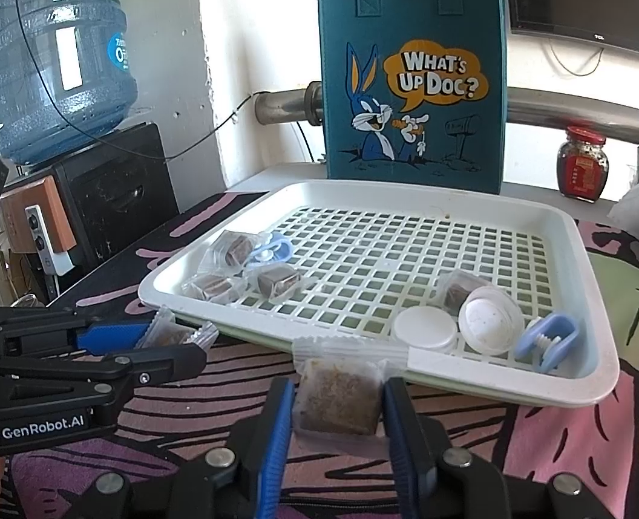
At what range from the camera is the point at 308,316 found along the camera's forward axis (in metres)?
0.246

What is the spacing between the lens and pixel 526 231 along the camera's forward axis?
0.325 m

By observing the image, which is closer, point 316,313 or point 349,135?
point 316,313

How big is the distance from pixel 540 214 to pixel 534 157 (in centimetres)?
131.8

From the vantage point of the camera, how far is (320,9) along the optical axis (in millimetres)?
435

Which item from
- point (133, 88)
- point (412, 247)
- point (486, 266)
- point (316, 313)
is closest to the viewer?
point (316, 313)

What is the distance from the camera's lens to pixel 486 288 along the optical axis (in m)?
0.209

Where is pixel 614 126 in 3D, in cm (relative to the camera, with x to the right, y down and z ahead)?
(44.0, -21.6, 40.4)

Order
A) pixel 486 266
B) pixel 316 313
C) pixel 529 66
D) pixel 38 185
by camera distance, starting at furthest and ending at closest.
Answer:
pixel 529 66 > pixel 38 185 > pixel 486 266 > pixel 316 313

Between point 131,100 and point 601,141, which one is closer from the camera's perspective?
point 601,141

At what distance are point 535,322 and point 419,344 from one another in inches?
2.73

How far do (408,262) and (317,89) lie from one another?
0.422 meters

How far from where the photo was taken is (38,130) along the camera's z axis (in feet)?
1.215

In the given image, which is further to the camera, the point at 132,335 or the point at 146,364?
the point at 132,335

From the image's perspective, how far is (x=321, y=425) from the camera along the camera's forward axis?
10.9 cm

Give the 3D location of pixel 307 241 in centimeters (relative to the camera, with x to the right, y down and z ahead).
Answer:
(-1.1, -1.7, 34.9)

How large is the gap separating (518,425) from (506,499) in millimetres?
128

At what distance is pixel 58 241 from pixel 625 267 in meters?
0.663

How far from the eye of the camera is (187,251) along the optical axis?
0.302 m

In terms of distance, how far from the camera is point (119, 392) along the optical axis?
123 millimetres

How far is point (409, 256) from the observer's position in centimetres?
30.4

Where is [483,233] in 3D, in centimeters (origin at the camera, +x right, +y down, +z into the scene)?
(15.6, -2.7, 33.0)

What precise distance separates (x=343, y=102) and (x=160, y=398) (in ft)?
1.479
